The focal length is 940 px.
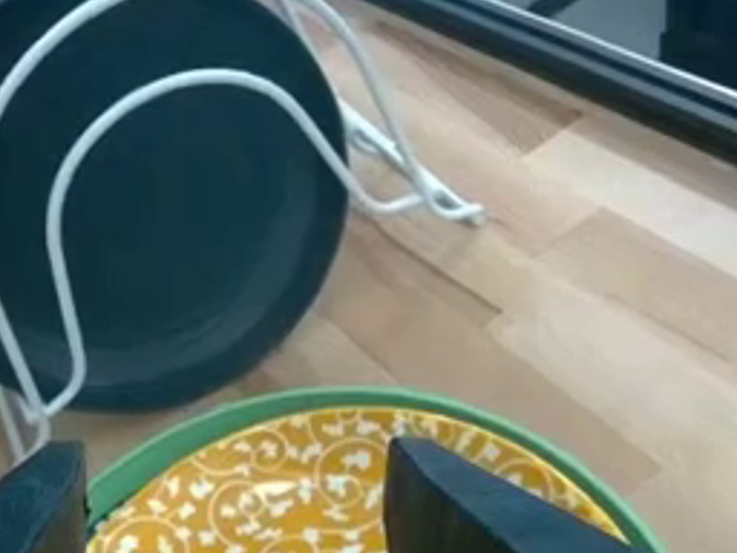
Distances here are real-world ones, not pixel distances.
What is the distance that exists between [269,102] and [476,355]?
0.138 m

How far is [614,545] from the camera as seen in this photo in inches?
3.26

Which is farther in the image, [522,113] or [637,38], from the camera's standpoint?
[637,38]

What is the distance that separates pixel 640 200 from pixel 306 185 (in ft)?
0.507

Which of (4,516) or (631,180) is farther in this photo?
(631,180)

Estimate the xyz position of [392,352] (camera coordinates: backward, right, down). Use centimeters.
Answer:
(-42.5, 0.9, 3.4)

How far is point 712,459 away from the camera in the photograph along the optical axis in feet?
1.187

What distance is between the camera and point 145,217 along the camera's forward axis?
1.263 feet

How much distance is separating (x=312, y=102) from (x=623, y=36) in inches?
65.70

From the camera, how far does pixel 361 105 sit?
556mm

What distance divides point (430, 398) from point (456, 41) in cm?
29.0

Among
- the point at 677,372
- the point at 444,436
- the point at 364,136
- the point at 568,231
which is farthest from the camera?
the point at 364,136

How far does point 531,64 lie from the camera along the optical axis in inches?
21.15

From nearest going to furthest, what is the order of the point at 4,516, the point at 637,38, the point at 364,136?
the point at 4,516 < the point at 364,136 < the point at 637,38

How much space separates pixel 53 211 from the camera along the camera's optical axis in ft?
1.141

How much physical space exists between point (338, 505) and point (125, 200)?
149mm

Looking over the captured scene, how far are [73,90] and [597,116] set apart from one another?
0.273 metres

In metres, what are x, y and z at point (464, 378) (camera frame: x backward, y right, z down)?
(-0.407, 0.038, 0.043)

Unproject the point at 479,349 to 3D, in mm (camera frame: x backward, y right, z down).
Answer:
(-417, 45, 32)

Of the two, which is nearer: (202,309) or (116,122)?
(116,122)

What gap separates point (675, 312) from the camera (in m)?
0.410

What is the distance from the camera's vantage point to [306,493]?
350mm

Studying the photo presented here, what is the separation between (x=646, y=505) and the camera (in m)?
0.354
